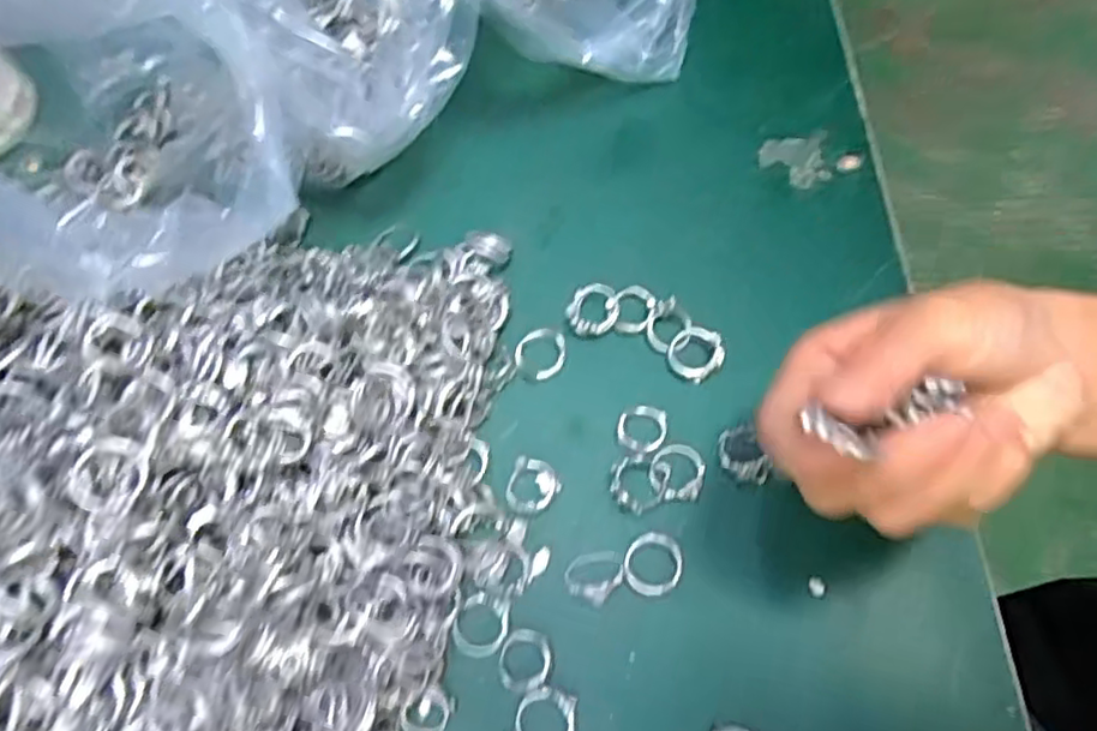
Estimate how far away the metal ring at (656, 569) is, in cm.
30.2
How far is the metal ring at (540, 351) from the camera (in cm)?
34.5
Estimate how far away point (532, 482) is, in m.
0.317
